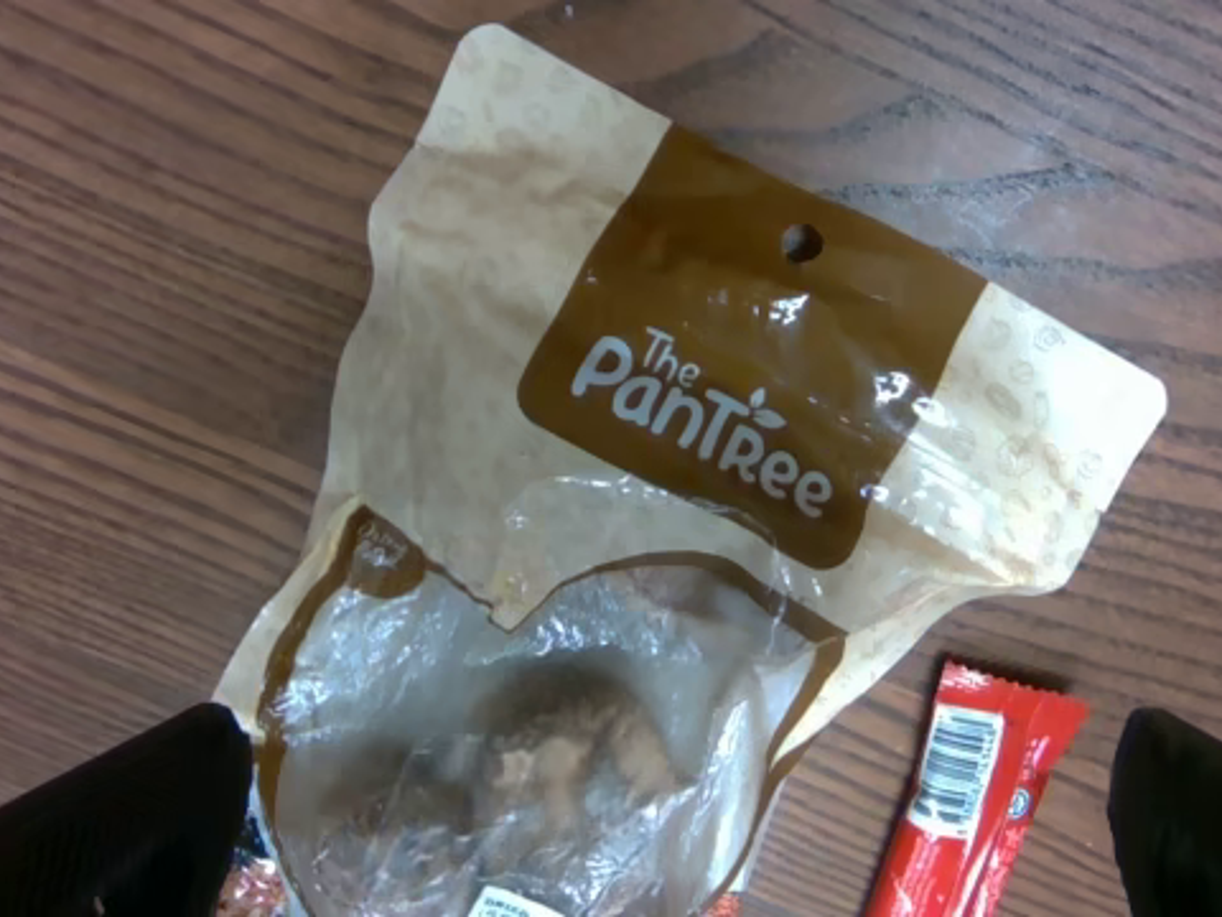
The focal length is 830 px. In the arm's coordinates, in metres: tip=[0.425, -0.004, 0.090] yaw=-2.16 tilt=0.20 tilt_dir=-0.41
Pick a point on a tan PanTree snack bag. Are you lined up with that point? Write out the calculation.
Tan PanTree snack bag: pixel (721, 436)
Going straight down, the gripper lands at: (676, 547)
Offset right in the picture ≈ 0.009 m
Offset up in the picture ≈ 0.021 m
Picture right, in the arm's axes = (cos(yaw), sin(yaw)) = (cos(-2.16), sin(-2.16)) = (-0.556, -0.831)
Picture up, in the arm's axes = (-sin(yaw), cos(yaw)) = (0.831, -0.556)
Move = offset right * picture right + offset up * picture up = 0.009 * (-0.556, -0.831) + 0.021 * (0.831, -0.556) = (0.012, -0.019) m
Goal = tip + move = (0.425, -0.004) + (0.012, -0.019) = (0.437, -0.023) m
Length of the move = sqrt(0.012^2 + (-0.019)^2) = 0.022 m
Lined up (within 0.02 m)? 0.022 >= 0.02, so no
